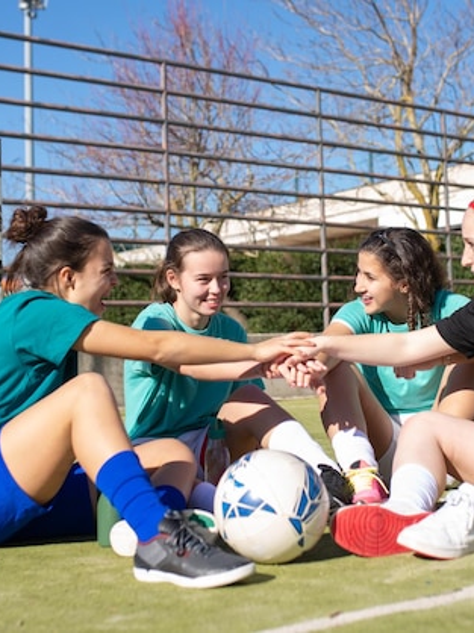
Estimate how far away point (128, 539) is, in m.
2.773
